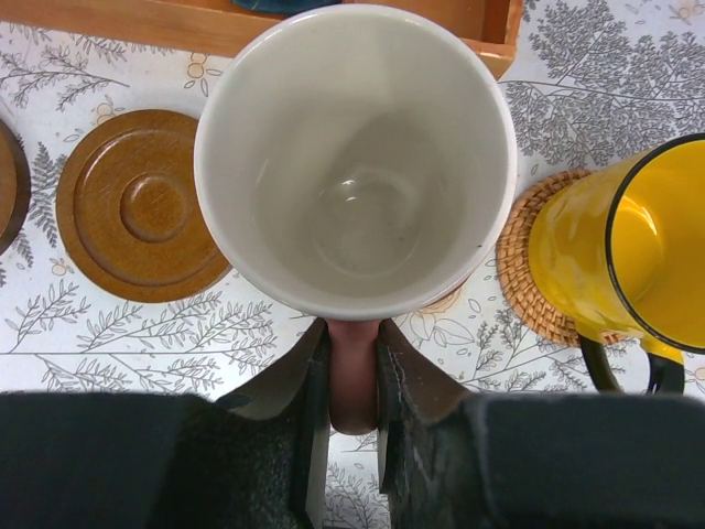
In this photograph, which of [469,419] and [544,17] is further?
[544,17]

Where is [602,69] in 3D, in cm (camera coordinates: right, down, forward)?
(15.1, -12.2, 26.1)

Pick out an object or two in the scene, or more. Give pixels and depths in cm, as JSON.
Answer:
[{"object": "pink cup", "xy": [355, 160], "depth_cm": 16.2}]

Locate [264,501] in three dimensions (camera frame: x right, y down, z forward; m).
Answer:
(-0.011, 0.028, 0.052)

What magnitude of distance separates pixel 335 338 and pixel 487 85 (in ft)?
0.255

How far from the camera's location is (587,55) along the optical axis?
0.261m

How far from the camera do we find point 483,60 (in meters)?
0.214

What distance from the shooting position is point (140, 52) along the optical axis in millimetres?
252

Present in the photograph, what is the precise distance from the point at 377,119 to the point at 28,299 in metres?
0.237

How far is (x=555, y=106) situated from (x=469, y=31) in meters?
0.069

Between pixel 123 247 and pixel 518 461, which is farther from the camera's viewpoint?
pixel 123 247

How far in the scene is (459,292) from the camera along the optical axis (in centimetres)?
25.8

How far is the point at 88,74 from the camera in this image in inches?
9.90

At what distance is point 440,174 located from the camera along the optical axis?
0.140m

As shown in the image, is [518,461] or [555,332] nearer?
[518,461]

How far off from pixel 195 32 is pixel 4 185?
0.449 ft

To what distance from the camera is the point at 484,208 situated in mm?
109

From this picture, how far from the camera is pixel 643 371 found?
262 mm
